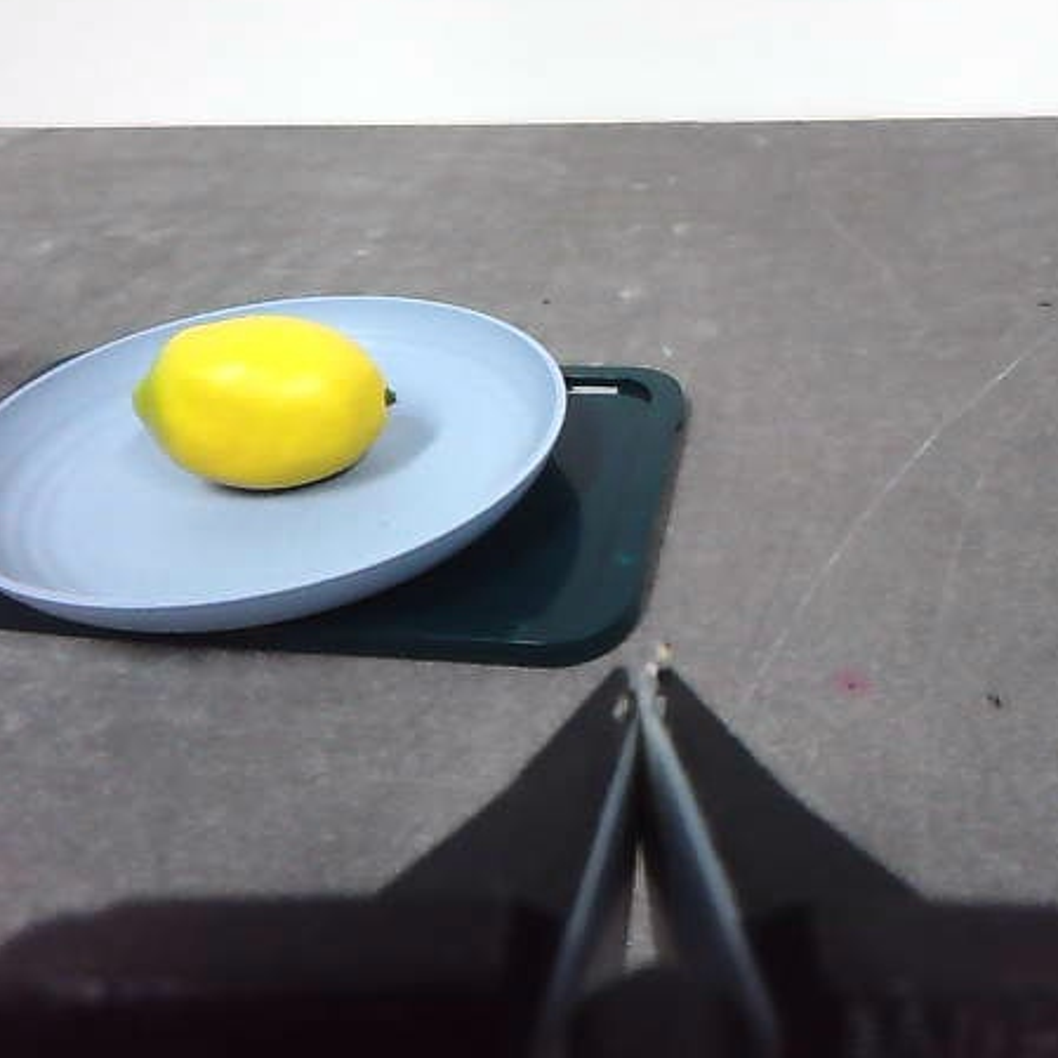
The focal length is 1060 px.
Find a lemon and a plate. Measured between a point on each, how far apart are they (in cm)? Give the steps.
Lemon: pixel (253, 399), depth ≈ 32.9 cm
Plate: pixel (60, 503), depth ≈ 35.1 cm
Gap across the image ≈ 7.8 cm
Depth gap = 35.1 - 32.9 = 2.2 cm
Straight-line distance = sqrt(gap across the image^2 + depth gap^2) = sqrt(7.8^2 + 2.2^2) = 8.1 cm
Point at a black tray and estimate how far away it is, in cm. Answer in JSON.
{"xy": [545, 592], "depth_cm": 31.7}
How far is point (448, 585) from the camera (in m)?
0.32
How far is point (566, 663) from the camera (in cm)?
29.9
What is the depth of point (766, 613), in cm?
31.3
